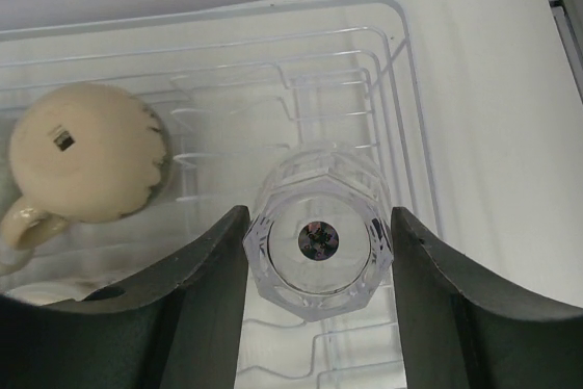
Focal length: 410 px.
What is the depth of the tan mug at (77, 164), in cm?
26.6
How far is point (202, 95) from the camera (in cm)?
38.3
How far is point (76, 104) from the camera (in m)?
0.258
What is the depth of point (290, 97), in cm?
38.7
